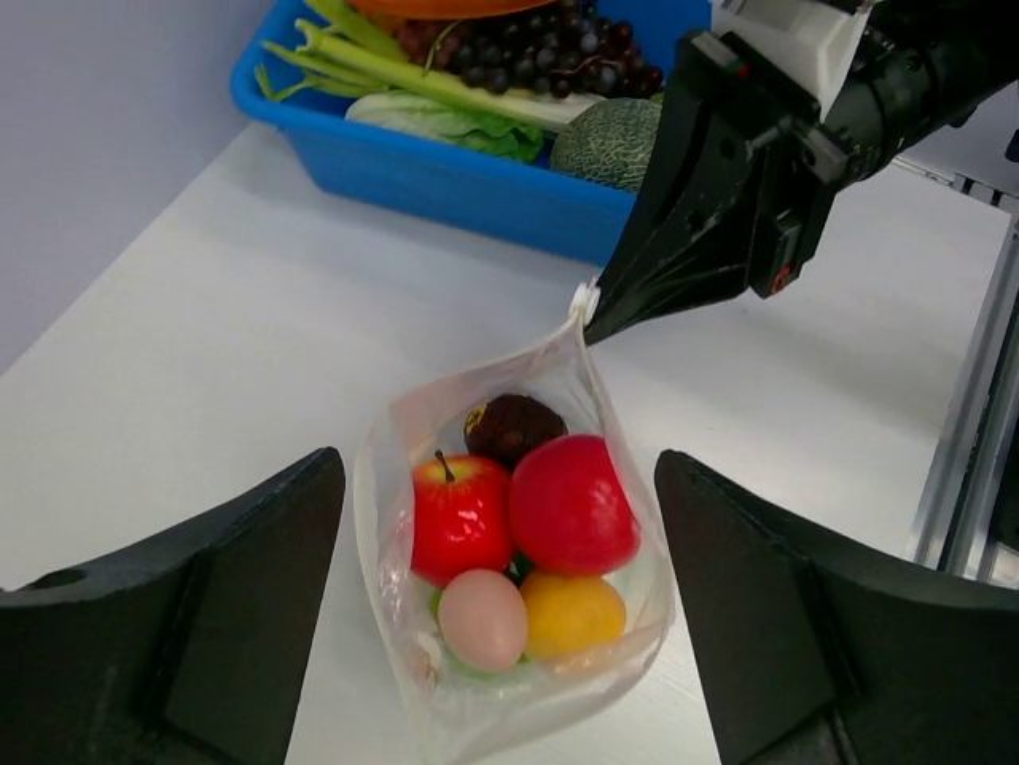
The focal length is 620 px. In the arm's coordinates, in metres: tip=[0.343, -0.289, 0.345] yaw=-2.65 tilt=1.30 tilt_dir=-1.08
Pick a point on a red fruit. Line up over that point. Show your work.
Red fruit: at (575, 525)
Where the gripper would land: (499, 583)
Offset right in the image ≈ 0.040 m
Offset up in the image ≈ 0.028 m
Image right, in the arm's axes = (cos(yaw), sin(yaw)) = (cos(-2.65), sin(-2.65)) = (-0.882, -0.472)
Image up, in the arm's axes = (-sin(yaw), cos(yaw)) = (0.472, -0.882)
Move = offset right * image right + offset up * image up = 0.040 * (-0.882, -0.472) + 0.028 * (0.472, -0.882) = (-0.022, -0.044) m
Goal = tip + move = (0.343, -0.289) + (-0.022, -0.044) = (0.321, -0.333) m
Length of the move = sqrt((-0.022)^2 + (-0.044)^2) = 0.049 m
Already lined up (within 0.02 m)? 0.049 >= 0.02, so no
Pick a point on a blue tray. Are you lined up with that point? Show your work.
Blue tray: at (529, 206)
Where the gripper would land: (499, 583)
Offset right in the image ≈ 0.019 m
Offset up in the image ≈ 0.294 m
Image right, in the arm's axes = (cos(yaw), sin(yaw)) = (cos(-2.65), sin(-2.65)) = (-0.882, -0.472)
Image up, in the arm's axes = (-sin(yaw), cos(yaw)) = (0.472, -0.882)
Move = offset right * image right + offset up * image up = 0.019 * (-0.882, -0.472) + 0.294 * (0.472, -0.882) = (0.122, -0.268) m
Goal = tip + move = (0.343, -0.289) + (0.122, -0.268) = (0.465, -0.557) m
Length of the move = sqrt(0.122^2 + (-0.268)^2) = 0.294 m
Lined up (within 0.02 m)? 0.294 >= 0.02, so no
